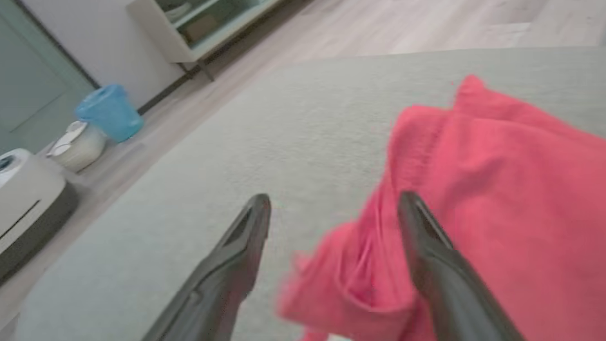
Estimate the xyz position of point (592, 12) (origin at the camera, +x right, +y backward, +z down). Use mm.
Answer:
(799, -794, -440)

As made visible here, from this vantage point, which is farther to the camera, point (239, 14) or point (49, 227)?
point (239, 14)

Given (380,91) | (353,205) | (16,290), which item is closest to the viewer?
(353,205)

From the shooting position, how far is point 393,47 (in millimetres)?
1164

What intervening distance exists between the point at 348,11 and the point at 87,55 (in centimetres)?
141.8

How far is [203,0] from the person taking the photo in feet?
6.556

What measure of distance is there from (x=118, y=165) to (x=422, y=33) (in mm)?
1475

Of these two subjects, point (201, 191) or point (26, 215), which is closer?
point (201, 191)

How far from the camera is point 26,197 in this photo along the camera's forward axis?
1.387m

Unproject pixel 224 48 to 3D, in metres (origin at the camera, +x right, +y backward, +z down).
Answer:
(-0.527, -2.211, -0.828)

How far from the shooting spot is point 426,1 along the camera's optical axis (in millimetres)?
1329

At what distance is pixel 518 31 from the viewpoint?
34.95 inches

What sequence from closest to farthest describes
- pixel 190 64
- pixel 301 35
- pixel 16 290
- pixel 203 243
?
pixel 203 243, pixel 16 290, pixel 301 35, pixel 190 64

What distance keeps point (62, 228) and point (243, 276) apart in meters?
1.734

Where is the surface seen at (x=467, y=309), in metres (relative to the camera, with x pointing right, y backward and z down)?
(0.035, -0.064, 0.030)

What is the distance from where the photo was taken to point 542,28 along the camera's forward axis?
843mm

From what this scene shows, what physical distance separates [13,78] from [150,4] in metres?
0.860

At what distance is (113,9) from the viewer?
177.6 cm

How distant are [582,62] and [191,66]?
2.159 metres

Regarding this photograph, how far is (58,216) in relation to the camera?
151.3 cm

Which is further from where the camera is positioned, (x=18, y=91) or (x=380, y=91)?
(x=18, y=91)

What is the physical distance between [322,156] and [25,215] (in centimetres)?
167.9

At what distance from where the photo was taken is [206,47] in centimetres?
175.6
